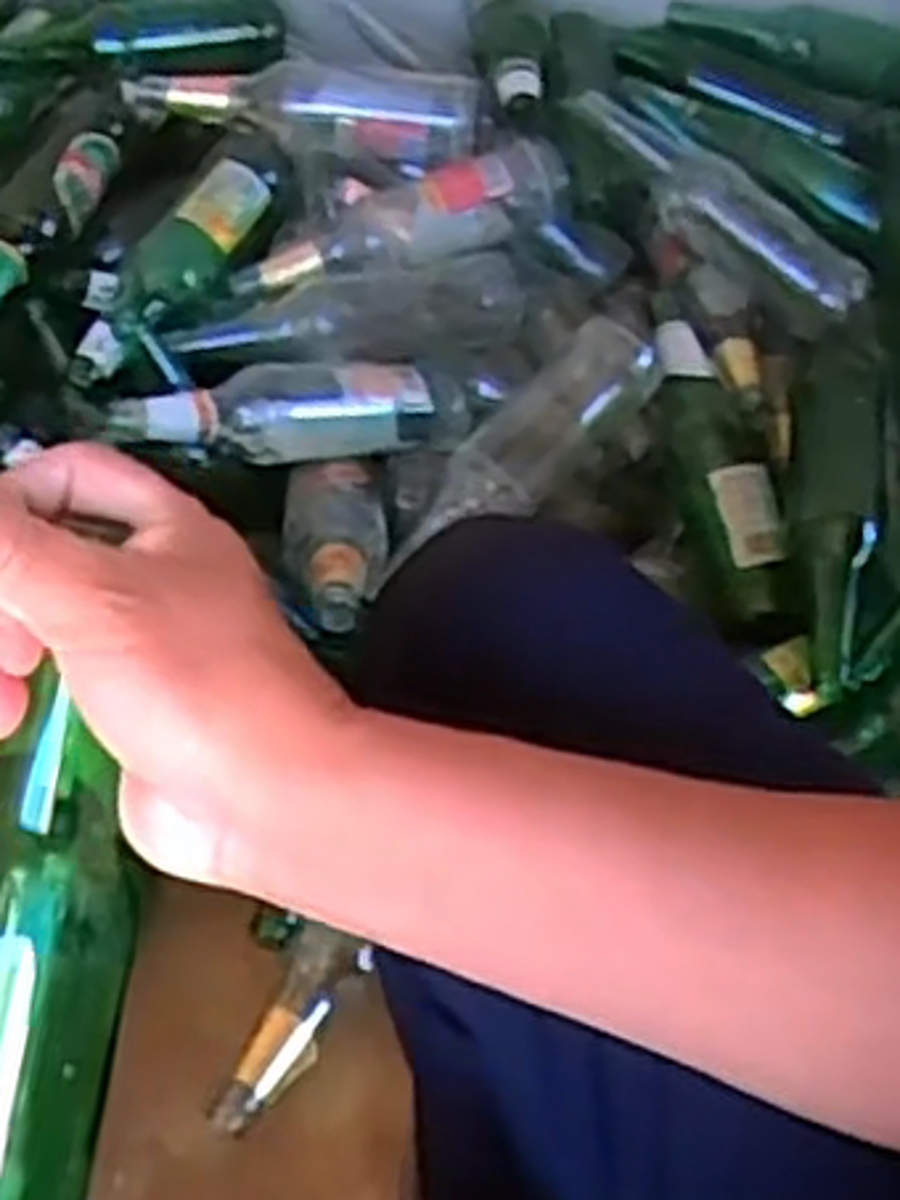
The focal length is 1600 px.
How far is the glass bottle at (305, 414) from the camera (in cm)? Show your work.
Edge pixels: (106, 412), (488, 412)
True size: about 26.6 cm
Apparent size = 488 - 106 = 382 px
Distance from the camera = focal length * true size / apparent size = 1600 * 26.6 / 382 = 111.4 cm
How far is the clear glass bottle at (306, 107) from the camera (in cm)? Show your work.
Edge pixels: (123, 86), (488, 130)
True size: about 28.3 cm
Apparent size = sqrt((488 - 123)^2 + (130 - 86)^2) = 368 px
Distance from the camera = focal length * true size / apparent size = 1600 * 28.3 / 368 = 123.0 cm
